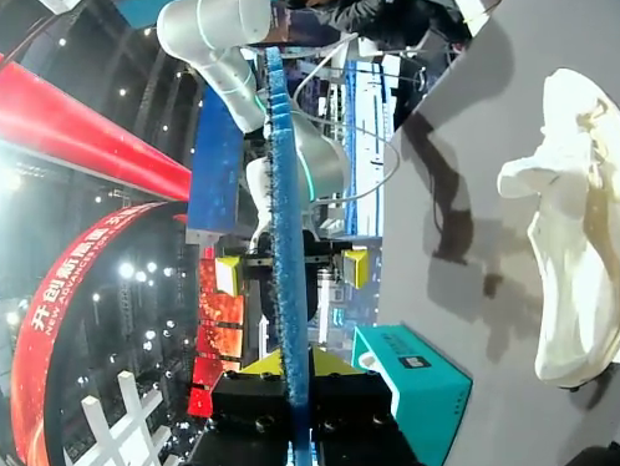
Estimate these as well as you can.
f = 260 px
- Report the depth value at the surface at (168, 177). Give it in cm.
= 433.3
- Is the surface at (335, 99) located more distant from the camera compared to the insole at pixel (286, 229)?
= yes
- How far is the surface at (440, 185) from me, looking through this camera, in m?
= 0.517
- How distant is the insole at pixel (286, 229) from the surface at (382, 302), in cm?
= 87.9
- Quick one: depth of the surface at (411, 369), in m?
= 0.396
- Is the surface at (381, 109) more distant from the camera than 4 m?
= no
